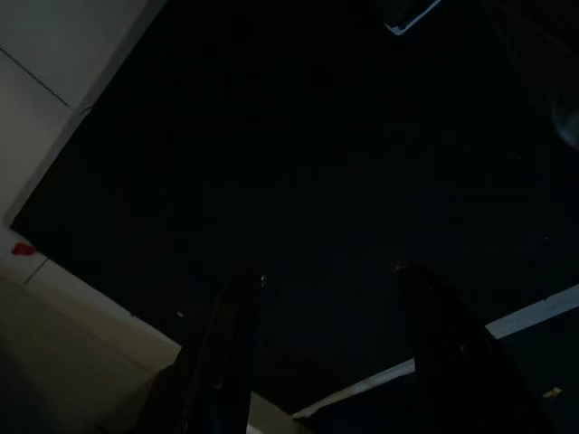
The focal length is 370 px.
From the lens, the spot at pixel [223, 331] is about 2.9 in away.
The picture puts the spot at pixel [202, 386] at a depth of 2.5 in.
Along the camera's viewing axis, the spot at pixel [233, 325] is 3.0 in out.
